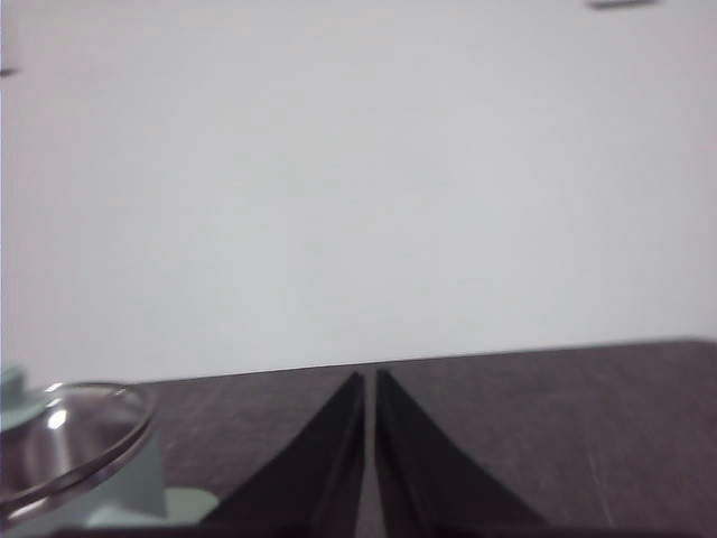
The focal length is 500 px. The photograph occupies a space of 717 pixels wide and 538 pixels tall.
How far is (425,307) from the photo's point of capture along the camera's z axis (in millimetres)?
756

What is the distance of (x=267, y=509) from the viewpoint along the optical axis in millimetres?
69

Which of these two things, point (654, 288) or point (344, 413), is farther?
point (654, 288)

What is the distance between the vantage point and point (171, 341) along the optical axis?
0.786 metres

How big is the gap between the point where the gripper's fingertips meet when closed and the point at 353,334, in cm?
65.1

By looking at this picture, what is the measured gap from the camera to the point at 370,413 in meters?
0.605

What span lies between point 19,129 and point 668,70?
90.6cm

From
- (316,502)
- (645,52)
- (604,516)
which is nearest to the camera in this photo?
(316,502)

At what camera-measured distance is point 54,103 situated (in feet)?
2.360

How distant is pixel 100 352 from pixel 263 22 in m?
0.551

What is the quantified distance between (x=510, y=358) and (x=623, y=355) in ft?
0.496

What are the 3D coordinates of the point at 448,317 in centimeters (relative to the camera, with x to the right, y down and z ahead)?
(12.2, 7.6, 75.7)

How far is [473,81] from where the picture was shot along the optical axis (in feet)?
2.259

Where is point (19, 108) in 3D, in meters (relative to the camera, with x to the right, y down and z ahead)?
(-0.498, -0.228, 0.723)

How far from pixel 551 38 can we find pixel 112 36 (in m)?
0.595

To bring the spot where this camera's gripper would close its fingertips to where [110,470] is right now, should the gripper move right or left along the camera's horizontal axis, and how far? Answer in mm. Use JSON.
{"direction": "left", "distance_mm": 134}

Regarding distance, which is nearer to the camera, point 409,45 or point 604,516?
point 604,516

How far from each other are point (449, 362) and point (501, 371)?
0.081 metres

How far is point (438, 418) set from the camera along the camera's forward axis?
576 mm

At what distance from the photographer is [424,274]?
0.746m

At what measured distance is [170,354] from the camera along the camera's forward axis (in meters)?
0.790

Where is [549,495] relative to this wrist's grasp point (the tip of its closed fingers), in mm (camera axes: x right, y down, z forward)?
(151, 161, 301)

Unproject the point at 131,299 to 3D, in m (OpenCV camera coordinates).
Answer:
(-0.360, 0.050, 0.775)

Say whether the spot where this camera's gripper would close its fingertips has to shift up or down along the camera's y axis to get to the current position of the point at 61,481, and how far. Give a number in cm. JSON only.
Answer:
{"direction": "down", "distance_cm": 7.3}

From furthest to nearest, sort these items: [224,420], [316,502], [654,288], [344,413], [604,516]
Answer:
[654,288] > [224,420] > [604,516] > [344,413] > [316,502]

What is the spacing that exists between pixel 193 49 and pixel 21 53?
0.246 meters
